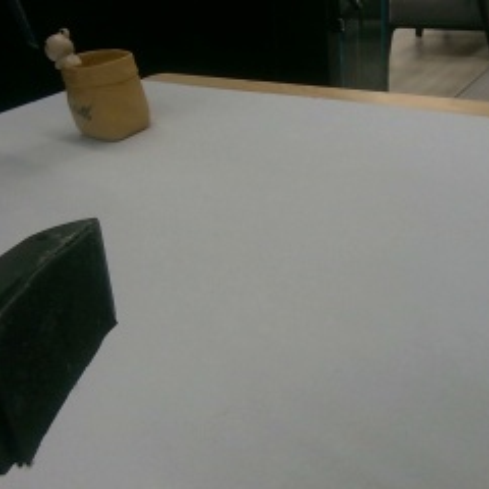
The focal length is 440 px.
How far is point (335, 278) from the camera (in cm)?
25.1
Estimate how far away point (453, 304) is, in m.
0.223
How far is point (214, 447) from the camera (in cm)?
17.5
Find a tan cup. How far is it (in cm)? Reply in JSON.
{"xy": [109, 106], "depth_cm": 44.8}
